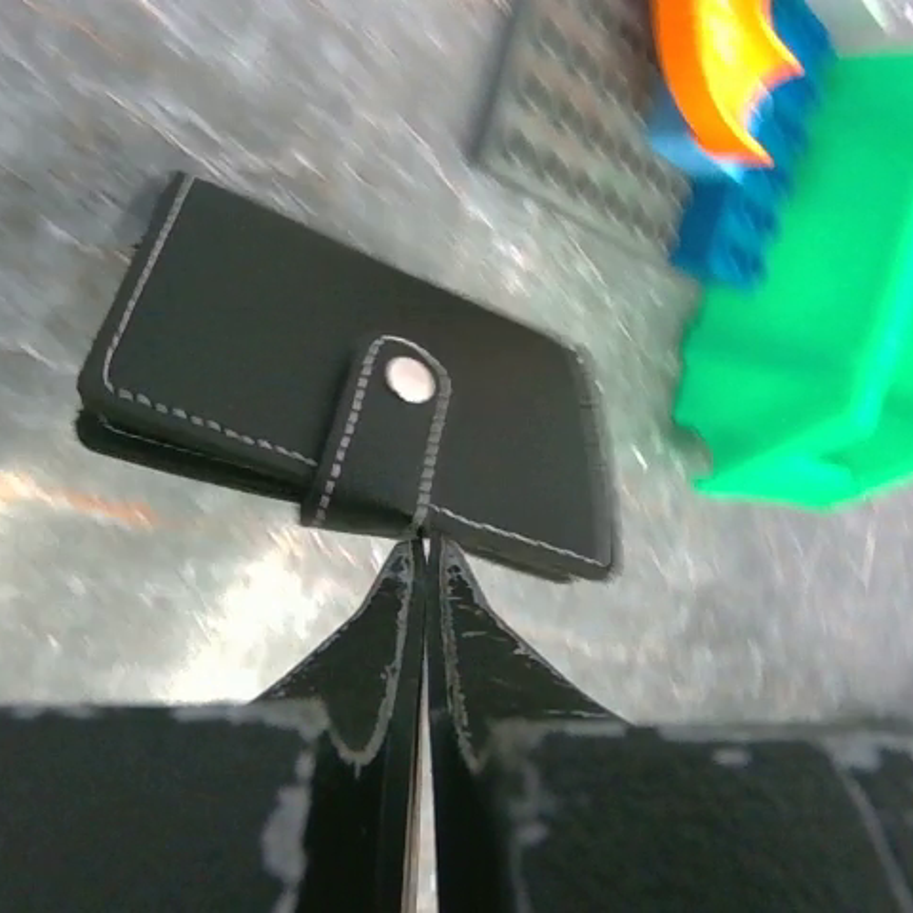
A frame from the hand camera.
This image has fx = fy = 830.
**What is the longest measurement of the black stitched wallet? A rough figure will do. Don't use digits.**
ten centimetres

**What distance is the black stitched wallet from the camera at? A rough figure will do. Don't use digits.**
fifteen centimetres

